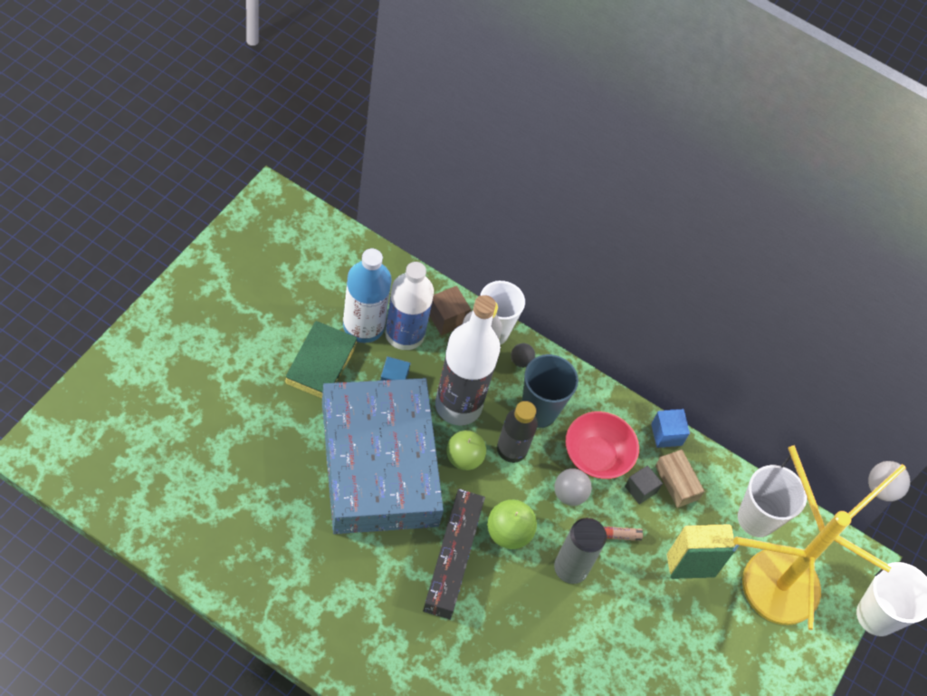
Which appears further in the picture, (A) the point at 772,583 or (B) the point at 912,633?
(B) the point at 912,633

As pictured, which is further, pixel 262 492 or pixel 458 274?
pixel 458 274

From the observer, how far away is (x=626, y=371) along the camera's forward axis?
2.868 metres

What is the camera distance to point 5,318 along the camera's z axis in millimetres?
2886

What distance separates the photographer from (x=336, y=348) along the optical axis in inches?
86.48

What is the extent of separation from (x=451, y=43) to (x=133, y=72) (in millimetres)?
1120

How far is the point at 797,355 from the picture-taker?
8.264 feet

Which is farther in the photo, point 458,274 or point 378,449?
point 458,274

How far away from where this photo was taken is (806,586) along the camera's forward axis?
6.901 feet

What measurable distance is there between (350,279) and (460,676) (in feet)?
2.018

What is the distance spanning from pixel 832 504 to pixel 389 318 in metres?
1.114

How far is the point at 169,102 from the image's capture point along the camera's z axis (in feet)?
10.577

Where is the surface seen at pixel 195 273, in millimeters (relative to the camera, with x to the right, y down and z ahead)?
(-437, -122, 2262)

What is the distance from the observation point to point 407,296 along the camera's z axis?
6.954 feet

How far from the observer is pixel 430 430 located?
210.1 cm

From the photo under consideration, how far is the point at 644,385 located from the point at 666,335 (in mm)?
199

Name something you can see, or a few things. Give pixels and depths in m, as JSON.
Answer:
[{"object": "bottle", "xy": [367, 297], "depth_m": 2.119}]

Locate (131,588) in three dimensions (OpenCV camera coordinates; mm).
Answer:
(-631, 457, 2631)
